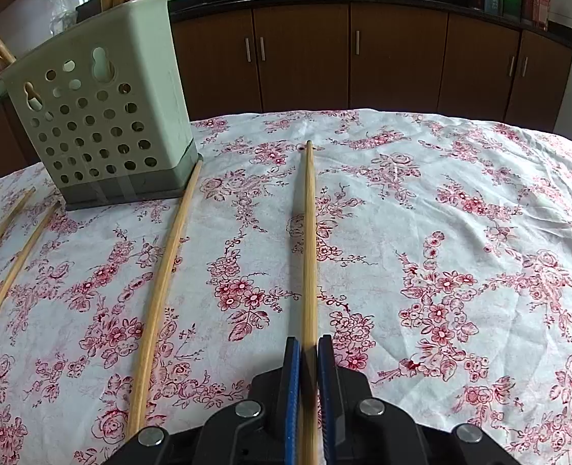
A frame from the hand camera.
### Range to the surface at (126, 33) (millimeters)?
It's roughly 135 mm from the lens.

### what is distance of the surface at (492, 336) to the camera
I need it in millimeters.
119 mm or so.

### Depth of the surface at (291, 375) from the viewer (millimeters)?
That's 91 mm.

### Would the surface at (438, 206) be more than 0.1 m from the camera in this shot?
yes

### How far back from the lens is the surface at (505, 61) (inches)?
That's 40.4 in.

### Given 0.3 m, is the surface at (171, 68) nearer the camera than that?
yes

